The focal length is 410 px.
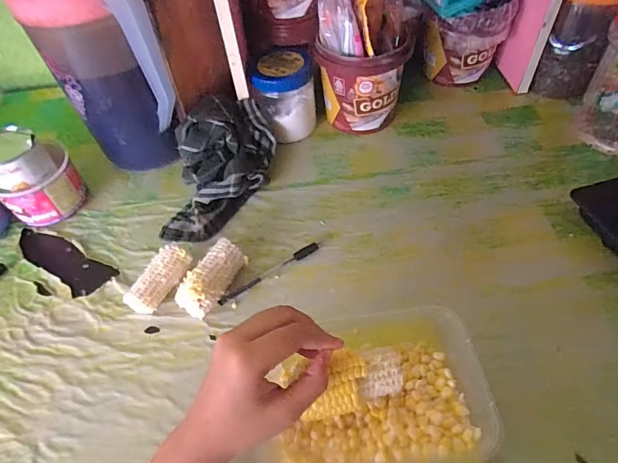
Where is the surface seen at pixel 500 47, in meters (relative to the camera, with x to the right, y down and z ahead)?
(0.310, -0.298, 0.670)

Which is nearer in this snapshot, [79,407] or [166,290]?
[79,407]

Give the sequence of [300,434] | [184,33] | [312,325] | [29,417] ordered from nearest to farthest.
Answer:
[312,325] < [300,434] < [29,417] < [184,33]

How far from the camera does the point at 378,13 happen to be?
565 millimetres

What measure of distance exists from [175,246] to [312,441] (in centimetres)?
25.8

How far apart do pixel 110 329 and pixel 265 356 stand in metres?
0.264

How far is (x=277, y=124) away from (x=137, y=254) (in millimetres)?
260

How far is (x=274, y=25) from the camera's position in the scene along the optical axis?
60.5 centimetres

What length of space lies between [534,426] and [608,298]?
0.162 metres

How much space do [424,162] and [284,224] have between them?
22.0 cm

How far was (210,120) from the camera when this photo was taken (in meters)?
0.528

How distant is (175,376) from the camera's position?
0.412 m

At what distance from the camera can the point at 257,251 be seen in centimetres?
49.3

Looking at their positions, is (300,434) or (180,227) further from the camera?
(180,227)

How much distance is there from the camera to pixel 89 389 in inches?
16.11

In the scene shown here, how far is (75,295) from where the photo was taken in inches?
19.05

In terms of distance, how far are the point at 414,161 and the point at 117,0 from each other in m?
0.399

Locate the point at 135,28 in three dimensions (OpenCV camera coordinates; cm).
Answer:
(-18.1, -21.3, 43.3)

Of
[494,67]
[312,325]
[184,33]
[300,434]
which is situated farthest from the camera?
[494,67]

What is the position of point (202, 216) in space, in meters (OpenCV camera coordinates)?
(-0.135, -0.020, 0.522)

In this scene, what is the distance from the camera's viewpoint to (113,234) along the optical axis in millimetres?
538

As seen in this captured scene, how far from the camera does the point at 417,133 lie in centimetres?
61.8
